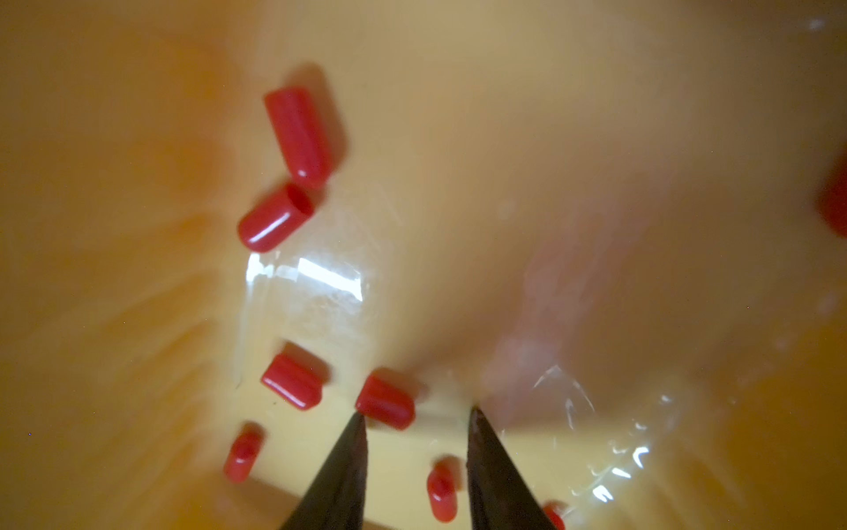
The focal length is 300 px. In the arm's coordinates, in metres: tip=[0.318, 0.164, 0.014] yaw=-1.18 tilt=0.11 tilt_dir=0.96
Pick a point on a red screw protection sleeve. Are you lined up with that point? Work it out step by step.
Red screw protection sleeve: pixel (386, 403)
Going straight down, the gripper lands at: (417, 419)
Error right in the picture ≈ -0.008 m
Error up in the picture ≈ 0.011 m
Picture right, in the arm's axes = (cos(yaw), sin(yaw)) = (cos(-1.18), sin(-1.18)) = (0.381, -0.925)
Picture up, in the arm's axes = (-sin(yaw), cos(yaw)) = (0.925, 0.381)
Move = error right × picture right + error up × picture up = -0.008 × (0.381, -0.925) + 0.011 × (0.925, 0.381) = (0.007, 0.012) m
New position = tip + move = (0.318, 0.164) + (0.007, 0.012) = (0.325, 0.176) m
Distance to move = √(0.007² + 0.012²) = 0.014 m
Lined up (within 0.02 m)? 0.014 < 0.02, so yes
